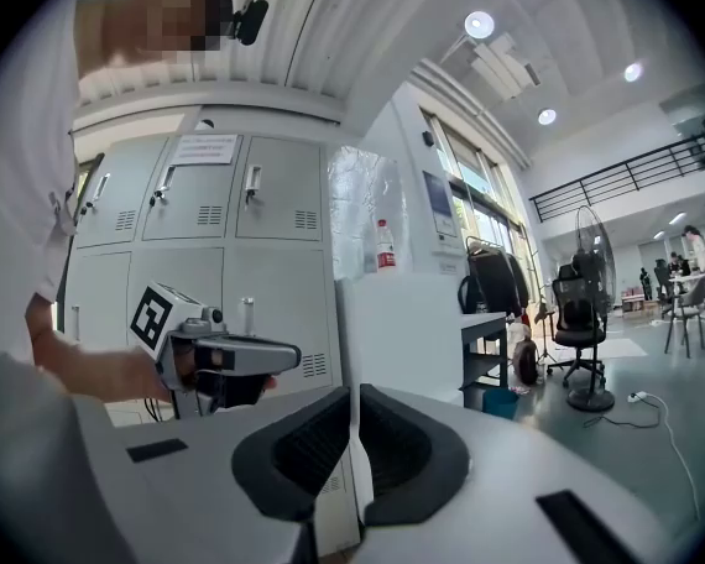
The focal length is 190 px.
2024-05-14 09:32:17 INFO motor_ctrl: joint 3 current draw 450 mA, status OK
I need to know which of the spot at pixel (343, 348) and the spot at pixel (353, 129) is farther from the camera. The spot at pixel (353, 129)
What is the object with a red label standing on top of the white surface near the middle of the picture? A plastic bottle
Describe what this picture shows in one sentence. A fisheye view from a gripper shows a person beside grey lockers holding a device with a black-and-white marker, with a bright open room with chairs and a fan to the right.
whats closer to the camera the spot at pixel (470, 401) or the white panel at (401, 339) The white panel at (401, 339)
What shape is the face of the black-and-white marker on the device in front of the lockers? Square
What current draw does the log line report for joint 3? 450 mA
